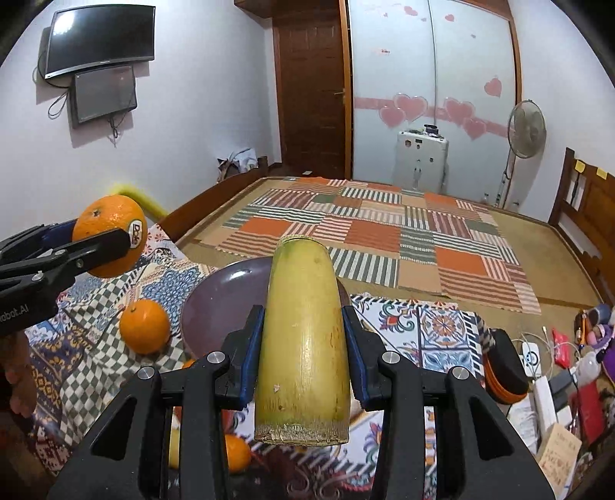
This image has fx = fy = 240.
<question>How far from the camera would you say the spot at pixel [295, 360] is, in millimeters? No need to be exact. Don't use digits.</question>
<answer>seventy-nine millimetres</answer>
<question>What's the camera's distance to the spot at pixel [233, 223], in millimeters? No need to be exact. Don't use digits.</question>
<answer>eight hundred ninety-four millimetres</answer>
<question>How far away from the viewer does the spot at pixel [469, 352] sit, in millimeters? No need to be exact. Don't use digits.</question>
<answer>two hundred millimetres</answer>
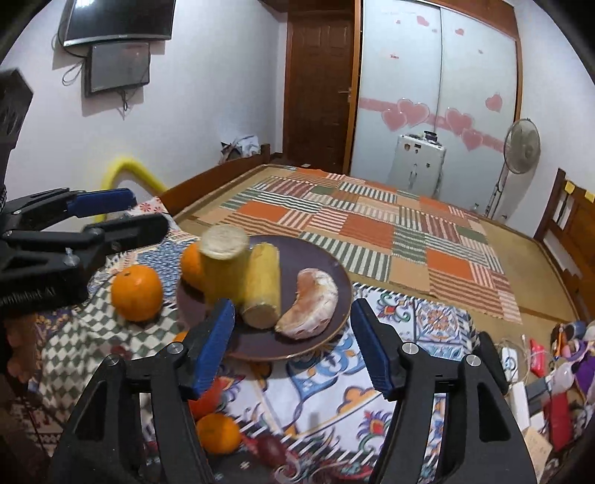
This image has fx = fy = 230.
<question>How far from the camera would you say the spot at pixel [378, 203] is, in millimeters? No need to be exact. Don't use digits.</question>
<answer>nine hundred forty-six millimetres</answer>
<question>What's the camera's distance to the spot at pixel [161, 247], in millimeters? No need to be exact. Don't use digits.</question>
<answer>three hundred thirty-four millimetres</answer>
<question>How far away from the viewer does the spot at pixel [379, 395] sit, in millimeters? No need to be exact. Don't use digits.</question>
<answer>one hundred sixty-two millimetres</answer>
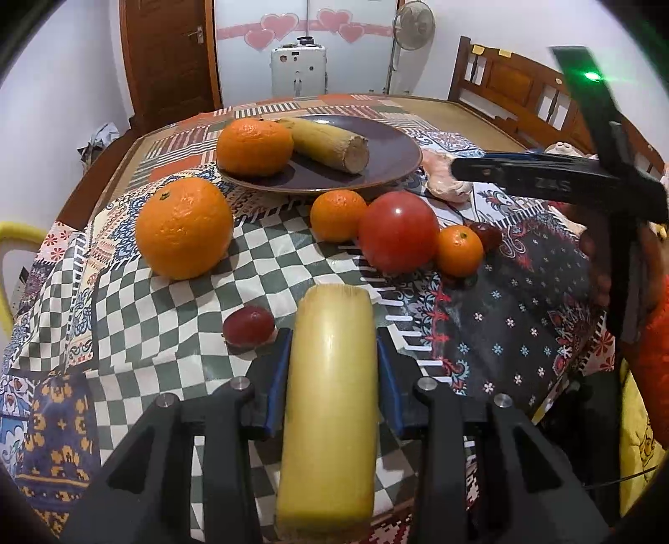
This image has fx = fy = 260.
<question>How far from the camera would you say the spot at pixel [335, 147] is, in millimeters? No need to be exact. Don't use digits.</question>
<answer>one hundred eighty-four millimetres</answer>
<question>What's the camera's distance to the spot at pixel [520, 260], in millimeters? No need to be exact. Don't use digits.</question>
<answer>one hundred sixty-six millimetres</answer>
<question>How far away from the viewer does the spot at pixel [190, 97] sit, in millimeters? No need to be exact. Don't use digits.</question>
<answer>one thousand seven hundred forty-five millimetres</answer>
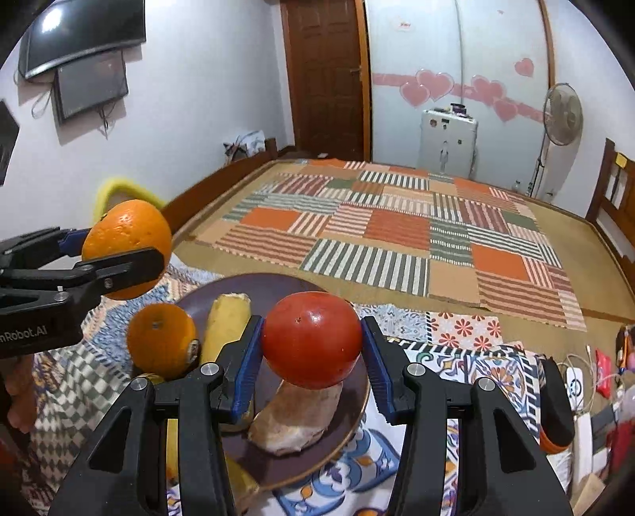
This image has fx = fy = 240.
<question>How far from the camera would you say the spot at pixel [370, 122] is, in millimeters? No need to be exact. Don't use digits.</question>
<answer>one thousand six hundred three millimetres</answer>
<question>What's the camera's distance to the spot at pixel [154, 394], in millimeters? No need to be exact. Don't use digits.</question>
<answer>sixty millimetres</answer>
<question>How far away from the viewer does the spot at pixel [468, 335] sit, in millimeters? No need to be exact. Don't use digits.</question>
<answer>three hundred seventy-one millimetres</answer>
